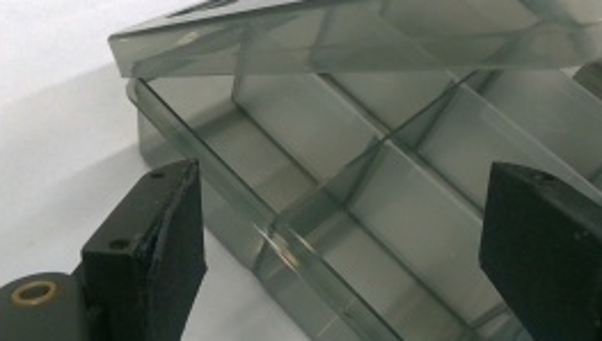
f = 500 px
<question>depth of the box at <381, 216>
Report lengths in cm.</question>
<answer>17.5cm</answer>
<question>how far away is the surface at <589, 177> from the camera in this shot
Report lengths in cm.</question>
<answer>21.5cm</answer>
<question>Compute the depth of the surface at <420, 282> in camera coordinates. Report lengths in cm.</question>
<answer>17.7cm</answer>
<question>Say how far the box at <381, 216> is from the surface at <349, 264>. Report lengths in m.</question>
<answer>0.020m</answer>
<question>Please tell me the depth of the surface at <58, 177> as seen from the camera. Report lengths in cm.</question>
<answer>16.7cm</answer>
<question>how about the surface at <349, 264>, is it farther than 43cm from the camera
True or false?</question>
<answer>false</answer>
